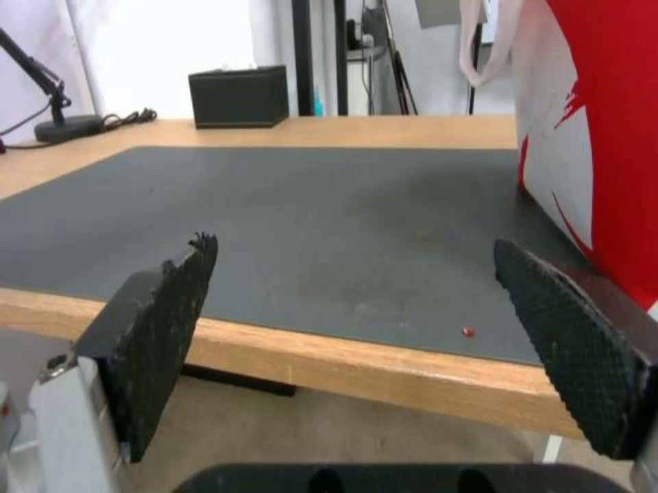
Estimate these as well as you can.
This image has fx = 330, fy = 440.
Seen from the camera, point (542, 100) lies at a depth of 297 mm.
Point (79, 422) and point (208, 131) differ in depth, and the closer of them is point (79, 422).
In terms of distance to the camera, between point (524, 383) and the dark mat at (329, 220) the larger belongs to the dark mat at (329, 220).
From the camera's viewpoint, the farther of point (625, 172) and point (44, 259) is point (44, 259).
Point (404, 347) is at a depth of 231 mm.
